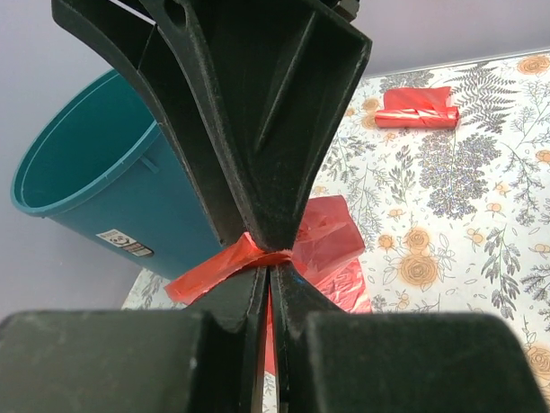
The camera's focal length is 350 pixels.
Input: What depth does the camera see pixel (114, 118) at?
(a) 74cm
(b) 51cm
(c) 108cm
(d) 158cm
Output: b
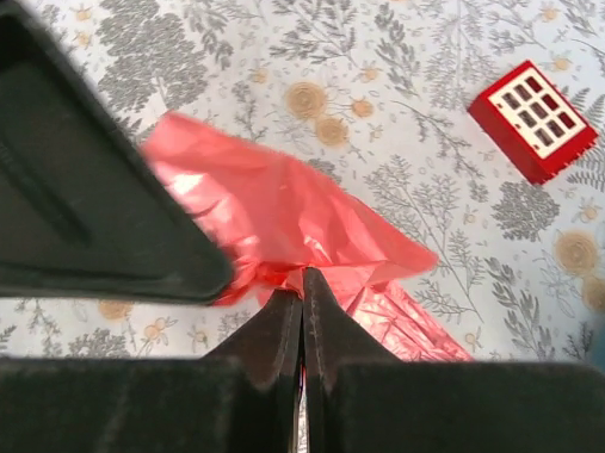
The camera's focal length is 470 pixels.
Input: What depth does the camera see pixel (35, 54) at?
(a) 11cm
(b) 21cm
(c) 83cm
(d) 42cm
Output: a
